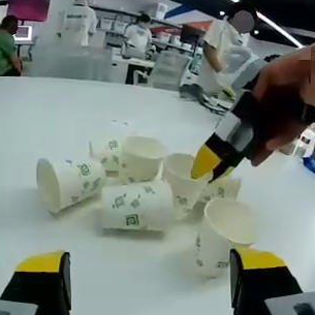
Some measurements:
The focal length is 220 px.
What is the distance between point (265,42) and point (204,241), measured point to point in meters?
5.998 m
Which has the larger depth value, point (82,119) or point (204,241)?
point (82,119)
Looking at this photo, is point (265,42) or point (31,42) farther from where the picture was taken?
point (265,42)
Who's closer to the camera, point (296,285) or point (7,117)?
point (296,285)
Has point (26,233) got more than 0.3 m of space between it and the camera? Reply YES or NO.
NO
